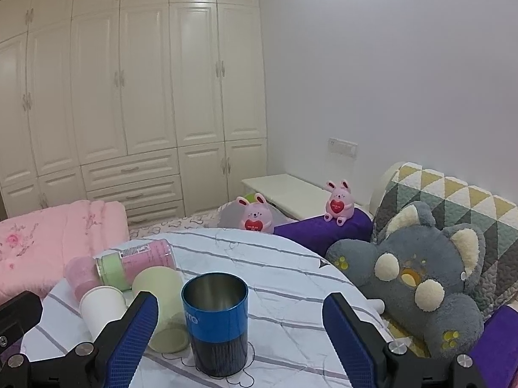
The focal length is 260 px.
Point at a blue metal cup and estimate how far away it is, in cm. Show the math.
Pixel: (214, 298)
Edges: (186, 325), (247, 325)
Apparent size = 247 - 186 = 61 px
True size ~ 6.0 cm
Depth = focal length * true size / apparent size = 260 * 6.0 / 61 = 25.6 cm
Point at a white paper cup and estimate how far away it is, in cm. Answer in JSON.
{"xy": [103, 304], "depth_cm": 30.0}
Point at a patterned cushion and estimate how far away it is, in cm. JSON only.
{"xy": [457, 199], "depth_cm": 66.4}
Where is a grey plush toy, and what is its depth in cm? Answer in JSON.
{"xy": [424, 270], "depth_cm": 62.3}
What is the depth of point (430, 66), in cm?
70.4
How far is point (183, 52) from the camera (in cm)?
167.6
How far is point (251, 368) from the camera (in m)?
0.277
